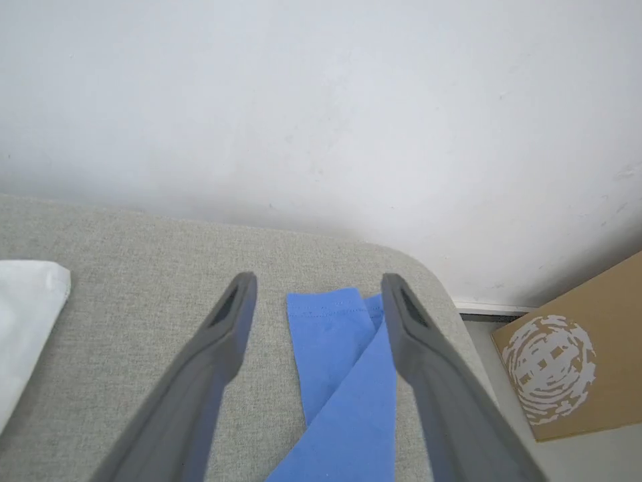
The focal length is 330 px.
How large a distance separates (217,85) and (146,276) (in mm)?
176

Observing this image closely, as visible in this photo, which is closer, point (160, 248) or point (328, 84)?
point (160, 248)

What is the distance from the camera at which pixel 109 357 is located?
0.618ft

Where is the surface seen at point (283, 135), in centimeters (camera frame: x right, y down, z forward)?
(-3.9, -10.9, 34.1)

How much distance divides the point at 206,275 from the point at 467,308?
0.65m

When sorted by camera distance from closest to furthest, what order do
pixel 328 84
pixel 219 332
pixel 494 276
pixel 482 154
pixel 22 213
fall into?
pixel 219 332 → pixel 22 213 → pixel 328 84 → pixel 482 154 → pixel 494 276

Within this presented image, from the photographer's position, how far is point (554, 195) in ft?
1.54

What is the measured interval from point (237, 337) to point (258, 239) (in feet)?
0.73

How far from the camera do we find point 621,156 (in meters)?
0.42

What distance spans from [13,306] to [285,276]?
177 millimetres

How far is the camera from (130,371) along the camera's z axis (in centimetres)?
18.7

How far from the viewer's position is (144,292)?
0.736 feet

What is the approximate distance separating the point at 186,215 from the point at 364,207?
233 mm

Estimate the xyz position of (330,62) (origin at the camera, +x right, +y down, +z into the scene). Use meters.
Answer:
(0.008, -0.155, 0.285)

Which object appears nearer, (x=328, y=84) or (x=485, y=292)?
(x=328, y=84)

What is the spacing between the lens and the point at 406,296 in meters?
0.10

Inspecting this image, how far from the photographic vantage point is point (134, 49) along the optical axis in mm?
258

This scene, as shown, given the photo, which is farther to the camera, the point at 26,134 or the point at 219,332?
the point at 26,134

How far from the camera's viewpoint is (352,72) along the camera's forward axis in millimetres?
295

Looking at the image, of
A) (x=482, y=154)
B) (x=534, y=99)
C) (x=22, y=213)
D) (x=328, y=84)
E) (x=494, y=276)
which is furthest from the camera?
(x=494, y=276)

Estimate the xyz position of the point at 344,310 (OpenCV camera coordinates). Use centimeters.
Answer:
(1.8, 5.6, 26.7)

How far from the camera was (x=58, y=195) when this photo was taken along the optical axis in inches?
14.44

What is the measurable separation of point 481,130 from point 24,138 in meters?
0.47
